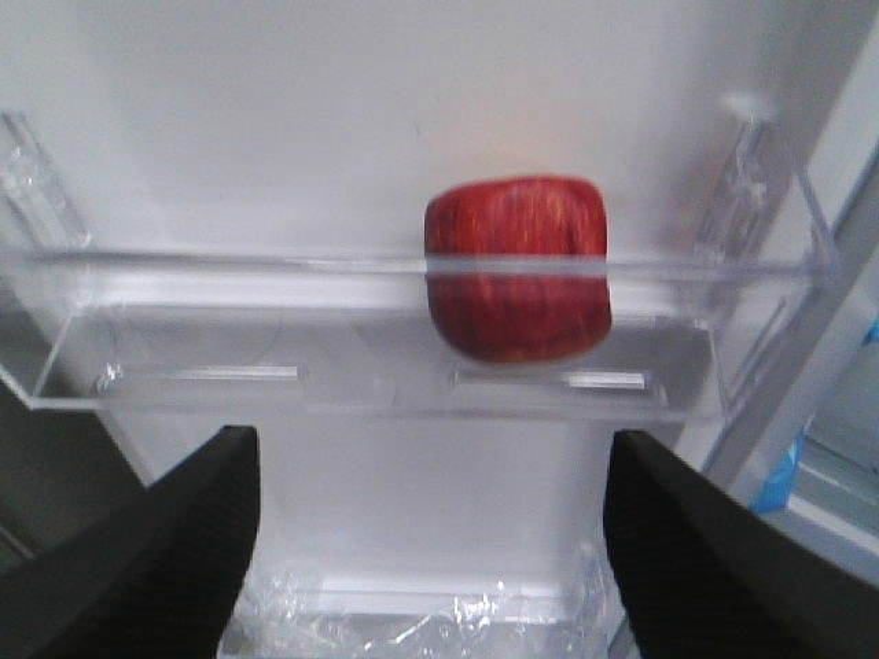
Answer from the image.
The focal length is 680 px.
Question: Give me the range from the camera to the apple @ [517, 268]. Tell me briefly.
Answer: 19.7 cm from the camera.

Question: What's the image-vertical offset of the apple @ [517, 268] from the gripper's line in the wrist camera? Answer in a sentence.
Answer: Nudge it 1.1 cm up.

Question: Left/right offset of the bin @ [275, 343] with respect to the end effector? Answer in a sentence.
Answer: My estimate is 6.9 cm to the left.

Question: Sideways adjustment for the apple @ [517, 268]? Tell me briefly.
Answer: From here, 2.4 cm to the right.

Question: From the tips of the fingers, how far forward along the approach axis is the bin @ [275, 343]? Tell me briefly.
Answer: 16.8 cm ahead.

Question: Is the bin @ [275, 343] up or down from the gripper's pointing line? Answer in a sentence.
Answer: It's down.

